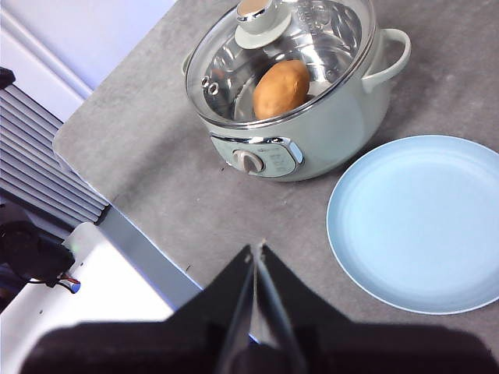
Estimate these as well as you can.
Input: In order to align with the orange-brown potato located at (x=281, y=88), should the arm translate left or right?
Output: right
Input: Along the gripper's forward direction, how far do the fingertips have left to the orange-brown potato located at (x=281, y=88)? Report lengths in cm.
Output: 33.5 centimetres
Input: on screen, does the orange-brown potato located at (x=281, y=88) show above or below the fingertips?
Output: above
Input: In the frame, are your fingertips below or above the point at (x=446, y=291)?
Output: above
